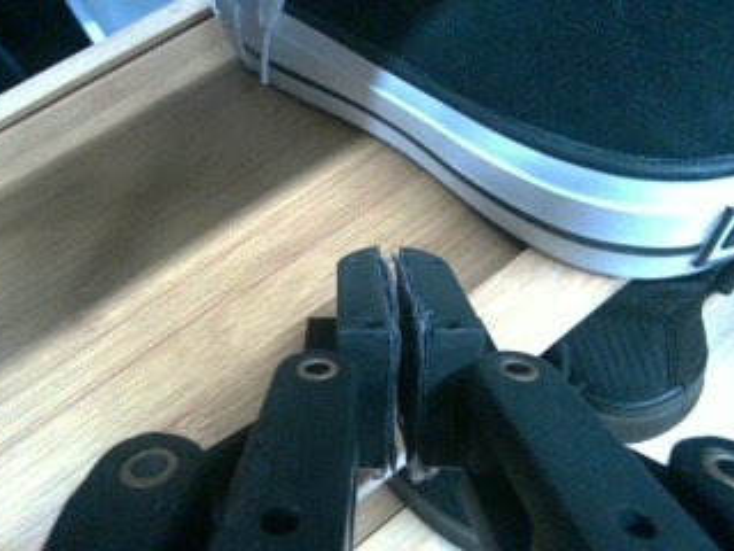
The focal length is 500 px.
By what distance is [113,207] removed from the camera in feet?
0.555

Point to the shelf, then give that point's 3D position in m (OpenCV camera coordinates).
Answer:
[118, 262], at (-0.079, -0.004, 0.154)

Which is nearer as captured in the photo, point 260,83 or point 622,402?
point 260,83

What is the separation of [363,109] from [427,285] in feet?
0.294

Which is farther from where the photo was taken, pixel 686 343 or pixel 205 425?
pixel 686 343

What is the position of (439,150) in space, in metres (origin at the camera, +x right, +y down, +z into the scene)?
(0.019, -0.034, 0.136)

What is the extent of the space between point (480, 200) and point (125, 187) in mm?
124

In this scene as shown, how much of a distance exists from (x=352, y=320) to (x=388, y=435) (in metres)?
0.020

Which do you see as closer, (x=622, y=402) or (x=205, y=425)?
(x=205, y=425)

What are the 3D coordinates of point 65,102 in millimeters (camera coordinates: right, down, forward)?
(-132, -76, 211)

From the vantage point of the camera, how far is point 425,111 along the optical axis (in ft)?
0.436

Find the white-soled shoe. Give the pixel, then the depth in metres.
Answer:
(592,127), 0.108 metres

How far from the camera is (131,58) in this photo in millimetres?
218

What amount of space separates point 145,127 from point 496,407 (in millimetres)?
179

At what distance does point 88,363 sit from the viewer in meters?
0.136

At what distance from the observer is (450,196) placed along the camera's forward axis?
0.479 ft

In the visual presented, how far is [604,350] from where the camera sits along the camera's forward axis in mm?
235

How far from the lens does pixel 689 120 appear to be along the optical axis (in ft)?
0.322

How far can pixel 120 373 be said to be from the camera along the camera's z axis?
13.3 cm
